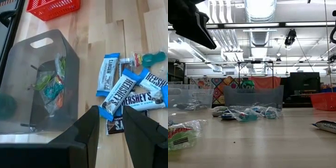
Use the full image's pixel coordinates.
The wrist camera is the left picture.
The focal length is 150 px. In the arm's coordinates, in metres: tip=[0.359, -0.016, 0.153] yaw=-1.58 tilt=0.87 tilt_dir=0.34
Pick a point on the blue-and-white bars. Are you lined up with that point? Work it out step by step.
Blue-and-white bars: at (126, 91)
Where the gripper would land if lowered straight down: (141, 137)
Gap right in the picture ≈ -0.013 m
Gap up in the picture ≈ 0.074 m
Picture right, in the arm's axes = (cos(yaw), sin(yaw)) = (cos(-1.58), sin(-1.58)) = (-0.009, -1.000)
Picture up, in the arm's axes = (-sin(yaw), cos(yaw)) = (1.000, -0.009)
Move = gap right × picture right + gap up × picture up = -0.013 × (-0.009, -1.000) + 0.074 × (1.000, -0.009) = (0.074, 0.012) m
New position = tip + move = (0.359, -0.016) + (0.074, 0.012) = (0.433, -0.004) m
Length of the move = √(0.074² + 0.012²) = 0.075 m
Lined up (within 0.02 m)? 0.075 ≥ 0.02, so no
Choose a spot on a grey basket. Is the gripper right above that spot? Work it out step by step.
Grey basket: at (26, 61)
Where the gripper would land if lowered straight down: (141, 137)
Gap right in the picture ≈ -0.240 m
Gap up in the picture ≈ 0.182 m
Picture right, in the arm's axes = (cos(yaw), sin(yaw)) = (cos(-1.58), sin(-1.58)) = (-0.009, -1.000)
Picture up, in the arm's axes = (-sin(yaw), cos(yaw)) = (1.000, -0.009)
Move = gap right × picture right + gap up × picture up = -0.240 × (-0.009, -1.000) + 0.182 × (1.000, -0.009) = (0.184, 0.238) m
New position = tip + move = (0.359, -0.016) + (0.184, 0.238) = (0.543, 0.222) m
Length of the move = √(0.184² + 0.238²) = 0.301 m
Lined up (within 0.02 m)? 0.301 ≥ 0.02, so no
